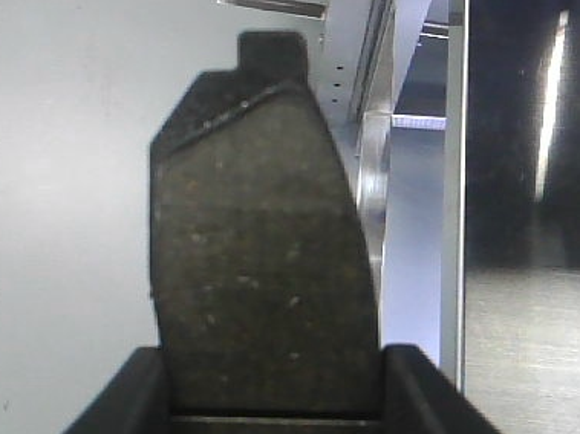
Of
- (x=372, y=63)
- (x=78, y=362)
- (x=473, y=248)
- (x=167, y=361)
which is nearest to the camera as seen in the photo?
(x=167, y=361)

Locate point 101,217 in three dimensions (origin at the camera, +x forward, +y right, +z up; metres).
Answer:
(1.133, -0.283, -0.001)

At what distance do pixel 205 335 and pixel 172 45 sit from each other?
1.146 metres

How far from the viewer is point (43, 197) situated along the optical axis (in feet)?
3.741

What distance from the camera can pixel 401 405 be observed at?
104mm

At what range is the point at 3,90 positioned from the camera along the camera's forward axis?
1.185 metres

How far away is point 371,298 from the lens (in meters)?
0.117

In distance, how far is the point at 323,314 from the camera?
0.382ft

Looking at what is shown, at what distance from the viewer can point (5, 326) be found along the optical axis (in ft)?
3.587

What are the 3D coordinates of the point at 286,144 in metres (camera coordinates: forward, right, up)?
(0.116, 0.000, 0.011)

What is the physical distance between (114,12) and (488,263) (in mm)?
1035

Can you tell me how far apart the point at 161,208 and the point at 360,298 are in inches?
1.31

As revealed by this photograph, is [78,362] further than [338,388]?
Yes

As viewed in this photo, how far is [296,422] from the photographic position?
0.119m

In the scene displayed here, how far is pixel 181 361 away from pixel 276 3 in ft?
2.823

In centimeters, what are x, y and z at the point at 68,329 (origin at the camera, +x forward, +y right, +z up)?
(109.5, -32.1, -16.3)

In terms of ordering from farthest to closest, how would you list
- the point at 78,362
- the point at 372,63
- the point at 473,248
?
the point at 78,362 → the point at 372,63 → the point at 473,248

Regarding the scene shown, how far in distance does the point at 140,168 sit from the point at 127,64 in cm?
17.8

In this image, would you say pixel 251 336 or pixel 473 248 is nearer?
pixel 251 336

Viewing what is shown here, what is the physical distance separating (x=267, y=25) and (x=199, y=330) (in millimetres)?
1144

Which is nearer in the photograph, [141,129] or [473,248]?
[473,248]

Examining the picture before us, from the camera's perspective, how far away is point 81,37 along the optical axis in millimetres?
1211

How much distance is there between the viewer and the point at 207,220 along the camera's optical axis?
0.115 m
